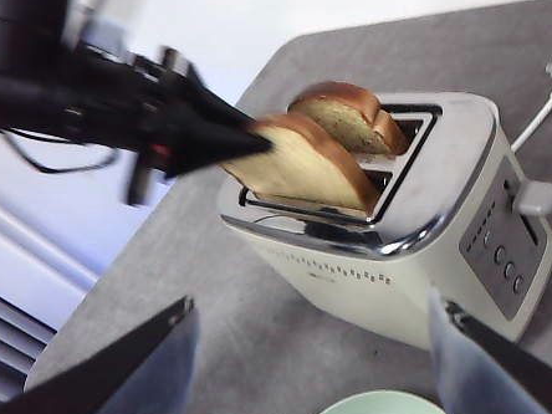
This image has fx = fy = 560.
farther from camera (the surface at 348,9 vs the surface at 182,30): the surface at 182,30
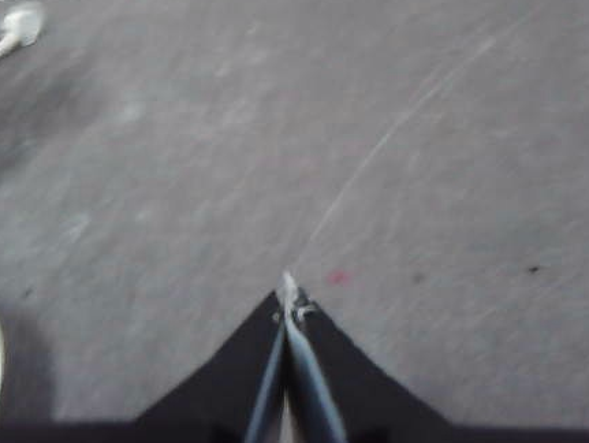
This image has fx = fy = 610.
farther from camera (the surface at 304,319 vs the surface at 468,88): the surface at 468,88
